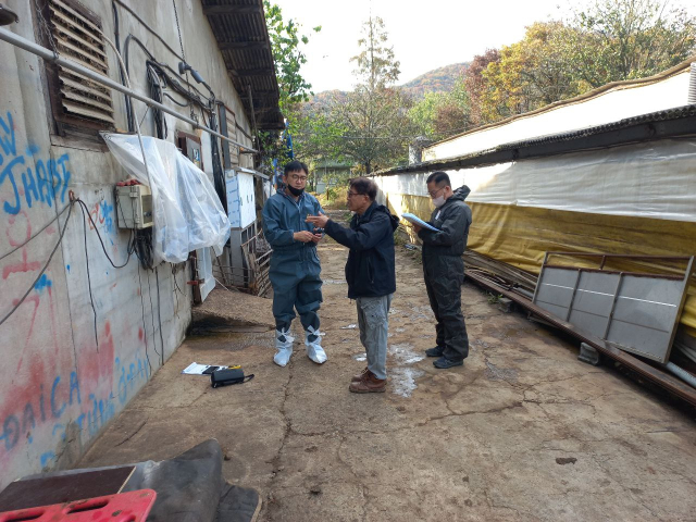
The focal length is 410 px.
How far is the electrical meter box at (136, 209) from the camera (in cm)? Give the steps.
Edges: (134, 184), (134, 229)
Physical span ≈ 34.1 cm
Span in the image = 229 − 184 = 45 px
Distance = focal length × physical span / span in the image = 410 × 34.1 / 45 = 310.7 cm
